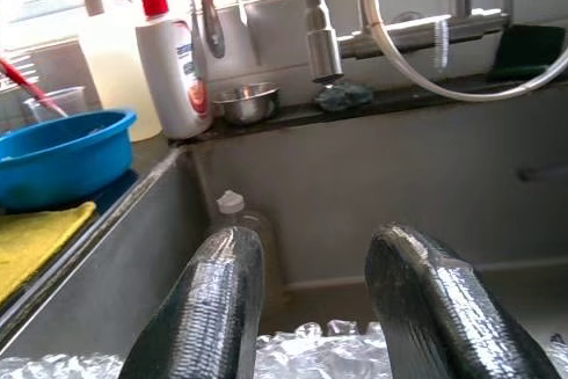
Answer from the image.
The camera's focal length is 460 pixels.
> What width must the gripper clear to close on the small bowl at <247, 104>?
0.067 meters
